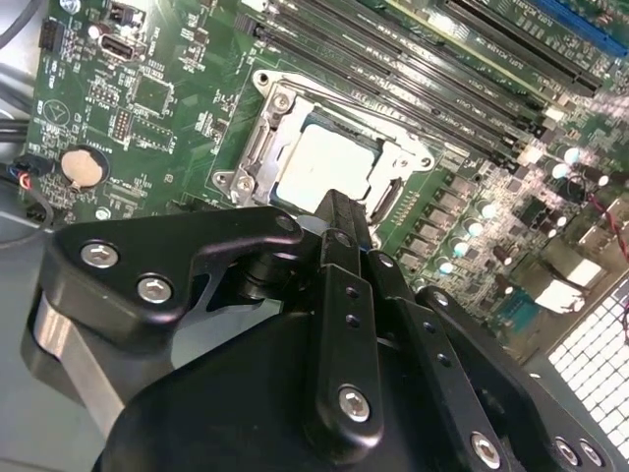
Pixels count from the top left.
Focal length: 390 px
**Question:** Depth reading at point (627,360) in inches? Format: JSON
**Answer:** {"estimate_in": 7.5}

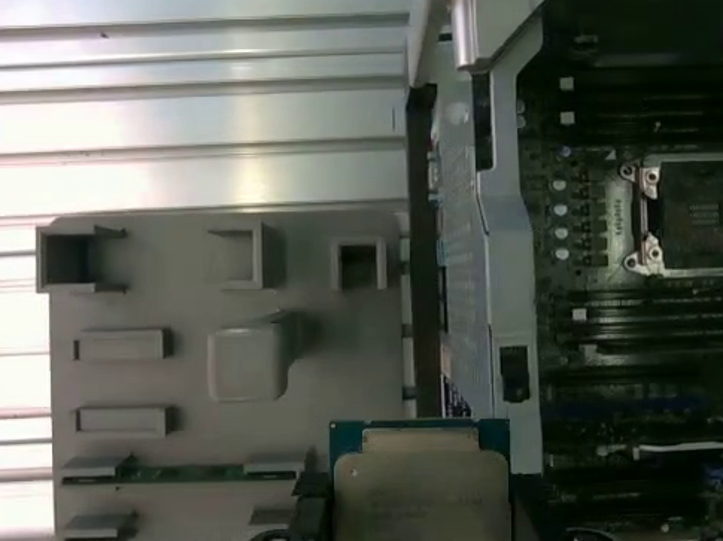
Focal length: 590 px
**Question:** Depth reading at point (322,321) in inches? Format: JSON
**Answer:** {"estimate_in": 14.4}

